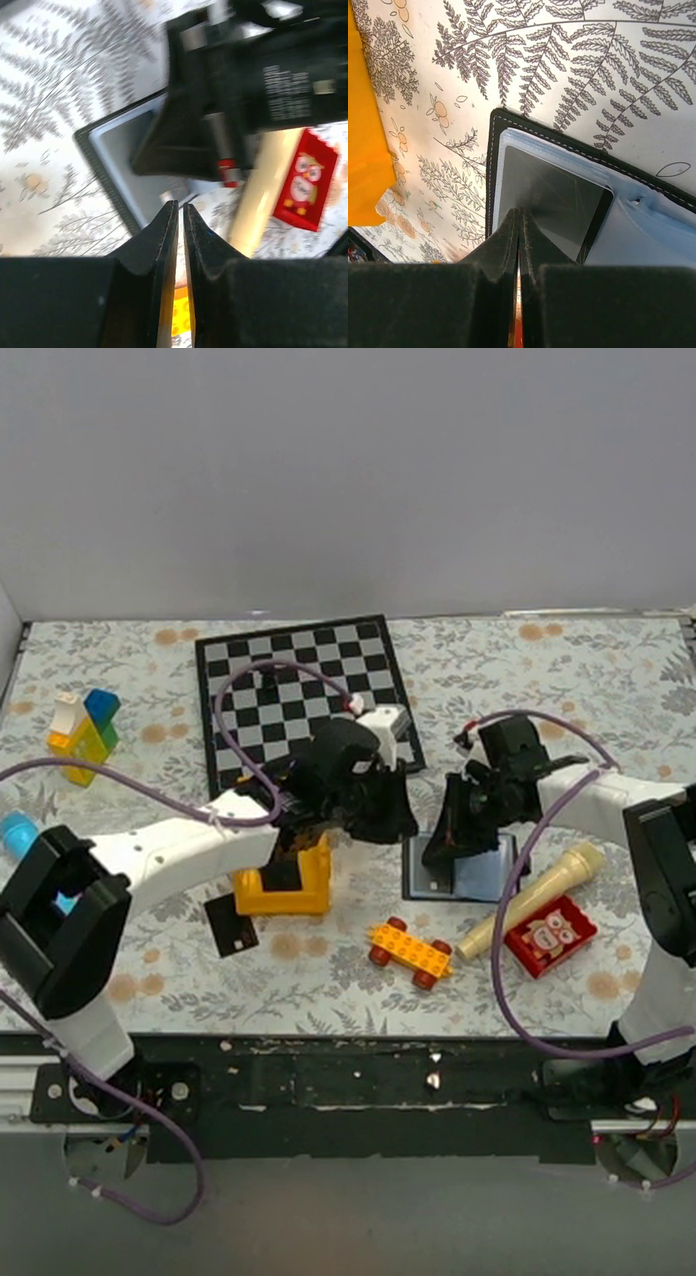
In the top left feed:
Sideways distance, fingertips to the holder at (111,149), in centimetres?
About 5.5 cm left.
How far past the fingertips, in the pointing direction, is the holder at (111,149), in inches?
3.2 in along the approach axis.
